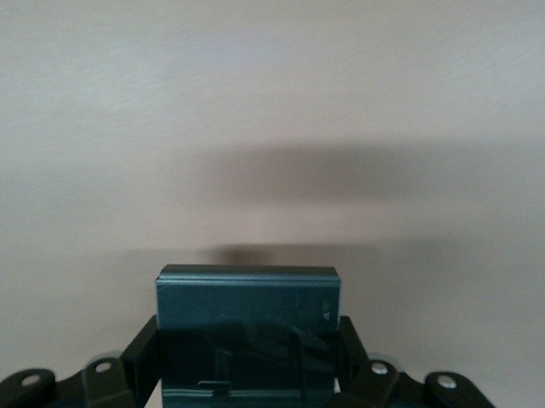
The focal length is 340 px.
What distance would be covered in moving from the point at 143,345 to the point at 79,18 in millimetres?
151

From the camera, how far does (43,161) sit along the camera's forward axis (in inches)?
6.83

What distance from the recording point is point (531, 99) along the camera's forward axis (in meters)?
0.169

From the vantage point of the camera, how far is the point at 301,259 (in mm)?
186

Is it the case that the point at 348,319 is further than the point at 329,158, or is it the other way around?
the point at 329,158

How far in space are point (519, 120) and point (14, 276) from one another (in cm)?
28.4

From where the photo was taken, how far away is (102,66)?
164 mm

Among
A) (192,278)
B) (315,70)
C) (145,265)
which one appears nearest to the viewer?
(192,278)

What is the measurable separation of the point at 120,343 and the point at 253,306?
11.3cm

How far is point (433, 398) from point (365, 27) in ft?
0.513

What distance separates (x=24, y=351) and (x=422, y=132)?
0.838 ft

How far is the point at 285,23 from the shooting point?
6.33 inches

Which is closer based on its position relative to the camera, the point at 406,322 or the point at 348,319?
the point at 348,319

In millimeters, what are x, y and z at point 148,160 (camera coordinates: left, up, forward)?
(64, 23, 174)

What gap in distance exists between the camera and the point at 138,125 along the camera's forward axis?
0.558ft

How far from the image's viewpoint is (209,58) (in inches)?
6.45

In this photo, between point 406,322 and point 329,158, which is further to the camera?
point 406,322

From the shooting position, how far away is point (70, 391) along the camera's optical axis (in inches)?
4.12

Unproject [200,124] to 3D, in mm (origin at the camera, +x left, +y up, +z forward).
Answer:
(36, 40, 170)

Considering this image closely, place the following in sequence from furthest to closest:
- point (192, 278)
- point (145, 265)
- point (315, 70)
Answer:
1. point (145, 265)
2. point (315, 70)
3. point (192, 278)

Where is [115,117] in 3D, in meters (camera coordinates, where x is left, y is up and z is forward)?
(0.079, 0.043, 0.169)

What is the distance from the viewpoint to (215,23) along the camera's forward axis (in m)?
0.160

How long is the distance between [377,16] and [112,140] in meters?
0.144
